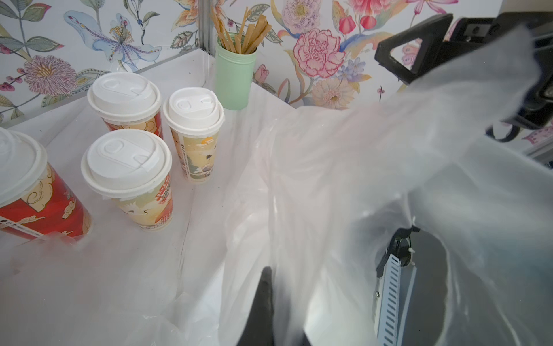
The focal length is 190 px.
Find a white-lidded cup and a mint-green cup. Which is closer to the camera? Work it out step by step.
White-lidded cup: pixel (193, 108), depth: about 29.2 cm
Mint-green cup: pixel (233, 65), depth: about 47.0 cm
Depths: 29.2 < 47.0
Answer: white-lidded cup
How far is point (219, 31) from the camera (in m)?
0.422
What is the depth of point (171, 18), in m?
0.601
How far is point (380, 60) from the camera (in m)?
0.185
